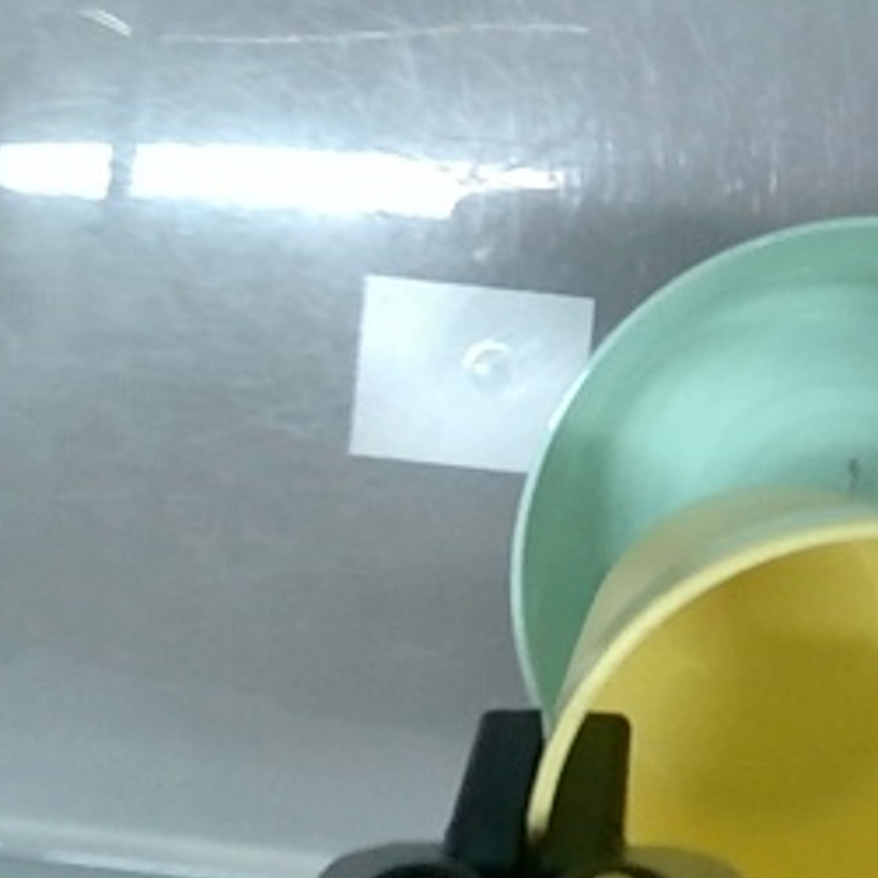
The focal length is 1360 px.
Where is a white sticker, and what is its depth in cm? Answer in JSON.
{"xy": [470, 369], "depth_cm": 26.6}
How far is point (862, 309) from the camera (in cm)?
26.4
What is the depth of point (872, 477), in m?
0.267
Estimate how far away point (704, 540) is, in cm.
18.0
